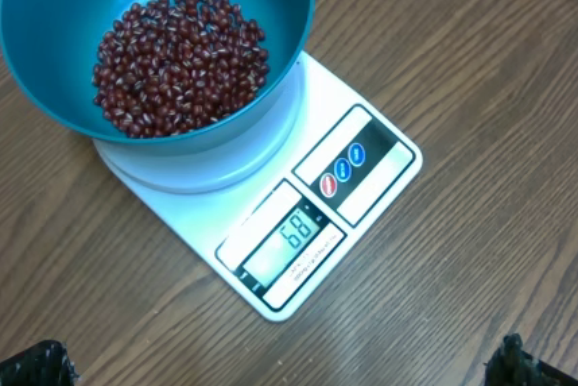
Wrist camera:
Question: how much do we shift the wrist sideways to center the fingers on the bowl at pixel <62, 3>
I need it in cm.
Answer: Laterally, the bowl at pixel <62, 3> lies away from the gripper tips by 13.6 centimetres to the left.

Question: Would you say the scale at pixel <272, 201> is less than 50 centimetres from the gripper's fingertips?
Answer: yes

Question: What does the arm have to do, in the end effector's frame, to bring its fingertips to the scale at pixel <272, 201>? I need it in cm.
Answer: In gripper coordinates, the offset from the fingertips to the scale at pixel <272, 201> is 0.8 centimetres to the left, 4.6 centimetres down and 18.5 centimetres forward.

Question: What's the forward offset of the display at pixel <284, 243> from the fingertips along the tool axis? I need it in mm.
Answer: Ignoring sideways offset, the display at pixel <284, 243> is ahead of the fingertips along the approach axis by 171 millimetres.

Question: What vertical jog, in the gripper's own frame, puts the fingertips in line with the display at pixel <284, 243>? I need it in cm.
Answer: The gripper's vertical error to the display at pixel <284, 243>, expressed in its own frame, is 6.8 centimetres down.

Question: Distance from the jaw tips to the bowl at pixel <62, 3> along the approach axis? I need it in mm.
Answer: Looking down the gripper's axis, the fingertips are behind the bowl at pixel <62, 3> by 223 millimetres.

